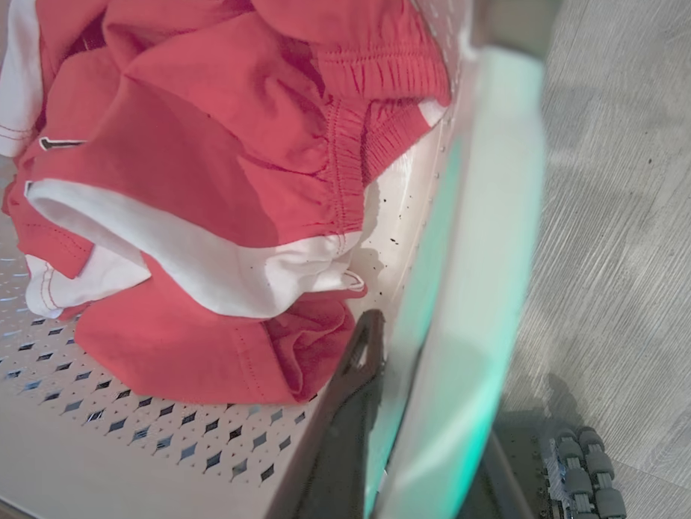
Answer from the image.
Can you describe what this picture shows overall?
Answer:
Red and white clothing lies bunched up in a pale plastic basket with small holes in it. A blurry pale green bar and a dark gripper part are close to the camera. To the right is a grey floor with a wood-grain look, with part of a wheel with dark grey rollers at the bottom.
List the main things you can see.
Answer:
Red and white clothing, a basket, a pale green bar, a dark gripper part, a roller wheel, a grey floor
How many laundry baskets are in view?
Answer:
There is one laundry basket in view.
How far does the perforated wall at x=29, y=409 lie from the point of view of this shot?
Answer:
About 17.9cm.
